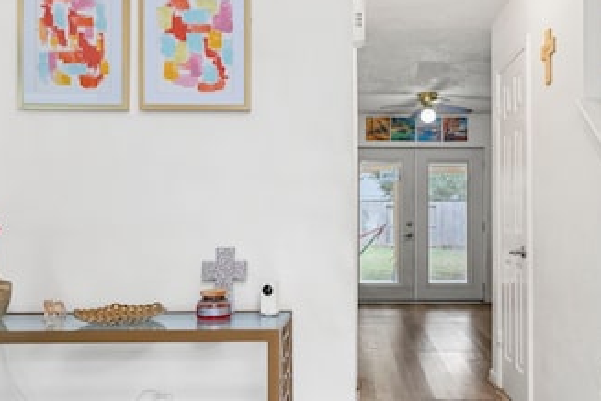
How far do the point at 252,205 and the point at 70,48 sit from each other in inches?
39.2

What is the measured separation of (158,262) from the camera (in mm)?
2778

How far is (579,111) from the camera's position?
8.76 feet

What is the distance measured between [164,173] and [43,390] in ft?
3.36

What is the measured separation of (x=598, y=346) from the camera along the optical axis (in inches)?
97.8

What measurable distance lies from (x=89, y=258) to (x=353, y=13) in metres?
1.51

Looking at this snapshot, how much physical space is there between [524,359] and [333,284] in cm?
155

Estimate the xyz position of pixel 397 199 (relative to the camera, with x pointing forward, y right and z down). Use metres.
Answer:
(8.42, 1.28, -0.01)

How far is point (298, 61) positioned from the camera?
2730 mm

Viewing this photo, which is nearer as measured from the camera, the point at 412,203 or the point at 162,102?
the point at 162,102

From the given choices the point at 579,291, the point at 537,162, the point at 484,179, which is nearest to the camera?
the point at 579,291

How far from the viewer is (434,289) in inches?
329

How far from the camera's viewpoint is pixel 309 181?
2728 millimetres

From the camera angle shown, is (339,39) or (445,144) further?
(445,144)

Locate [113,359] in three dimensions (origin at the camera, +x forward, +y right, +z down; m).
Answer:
(2.77, -0.77, 0.66)

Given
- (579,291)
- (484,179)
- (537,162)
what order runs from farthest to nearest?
(484,179), (537,162), (579,291)

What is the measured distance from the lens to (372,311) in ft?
25.6

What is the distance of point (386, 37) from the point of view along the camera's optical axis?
4867 millimetres

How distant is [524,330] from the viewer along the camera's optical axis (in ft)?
11.9

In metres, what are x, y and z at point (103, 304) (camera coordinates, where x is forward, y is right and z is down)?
(2.79, -0.81, 0.43)

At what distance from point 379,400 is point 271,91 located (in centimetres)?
229

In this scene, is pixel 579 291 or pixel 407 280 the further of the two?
pixel 407 280

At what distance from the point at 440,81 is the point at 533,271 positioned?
11.0 feet
